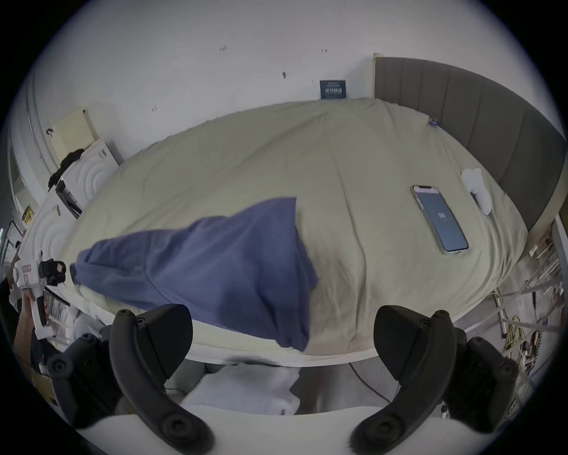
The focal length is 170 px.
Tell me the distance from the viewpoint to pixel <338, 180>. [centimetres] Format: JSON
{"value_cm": 27.9}
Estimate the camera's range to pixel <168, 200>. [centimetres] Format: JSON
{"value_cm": 33.4}
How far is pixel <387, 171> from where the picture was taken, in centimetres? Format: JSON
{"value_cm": 27.6}
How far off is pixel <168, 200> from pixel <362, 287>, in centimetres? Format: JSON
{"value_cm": 41.9}
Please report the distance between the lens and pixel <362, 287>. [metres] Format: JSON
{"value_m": 0.167}
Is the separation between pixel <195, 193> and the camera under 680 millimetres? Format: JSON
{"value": true}
